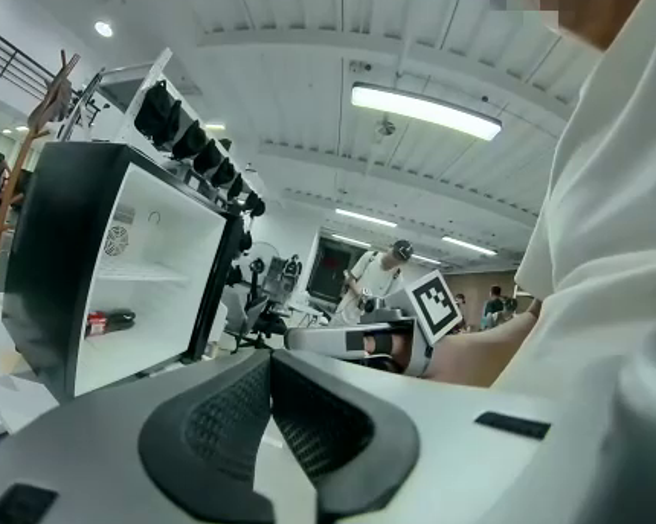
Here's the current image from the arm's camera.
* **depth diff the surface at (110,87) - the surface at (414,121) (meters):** -1.50
